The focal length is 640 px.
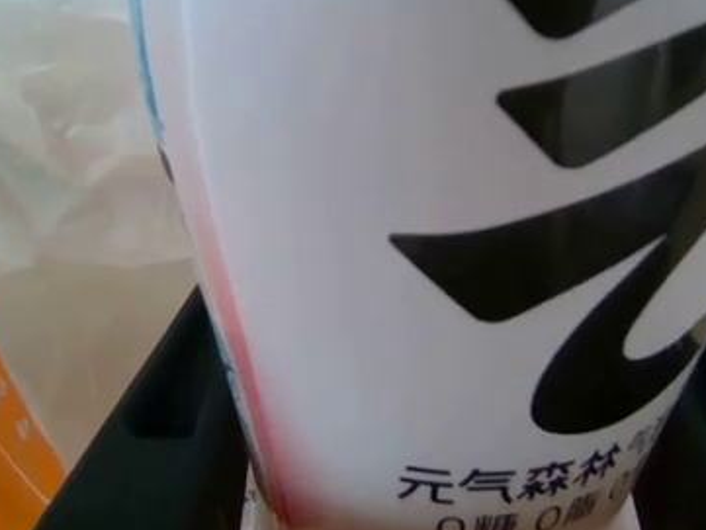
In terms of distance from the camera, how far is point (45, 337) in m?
0.190

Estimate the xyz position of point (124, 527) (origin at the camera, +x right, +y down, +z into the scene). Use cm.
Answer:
(-2.4, 2.8, 6.9)

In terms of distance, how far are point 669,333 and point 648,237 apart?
0.014 meters

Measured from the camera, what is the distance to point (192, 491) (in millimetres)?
73

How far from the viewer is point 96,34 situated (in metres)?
0.162

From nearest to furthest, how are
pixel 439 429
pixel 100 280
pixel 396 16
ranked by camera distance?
pixel 396 16, pixel 439 429, pixel 100 280

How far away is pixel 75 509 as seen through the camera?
7.1 centimetres

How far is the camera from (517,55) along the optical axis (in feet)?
0.154

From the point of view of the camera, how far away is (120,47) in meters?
0.162

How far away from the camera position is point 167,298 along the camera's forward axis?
8.41 inches

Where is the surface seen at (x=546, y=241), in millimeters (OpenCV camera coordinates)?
(17, -2, 55)

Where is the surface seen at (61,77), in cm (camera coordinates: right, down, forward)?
(-7.4, -4.8, 16.7)

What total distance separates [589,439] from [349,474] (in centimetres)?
2.7

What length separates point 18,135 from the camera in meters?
0.173

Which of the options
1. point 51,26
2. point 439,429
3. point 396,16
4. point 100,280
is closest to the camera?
point 396,16

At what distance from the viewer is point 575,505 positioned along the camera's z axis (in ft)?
0.251

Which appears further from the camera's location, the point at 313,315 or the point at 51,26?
the point at 51,26

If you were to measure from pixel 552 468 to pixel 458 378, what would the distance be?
0.061ft

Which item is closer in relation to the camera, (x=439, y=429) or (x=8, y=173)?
(x=439, y=429)

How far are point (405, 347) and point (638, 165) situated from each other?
2.6cm

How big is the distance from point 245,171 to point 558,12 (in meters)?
0.028

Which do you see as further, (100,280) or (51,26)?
(100,280)

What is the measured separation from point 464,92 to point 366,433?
37 millimetres
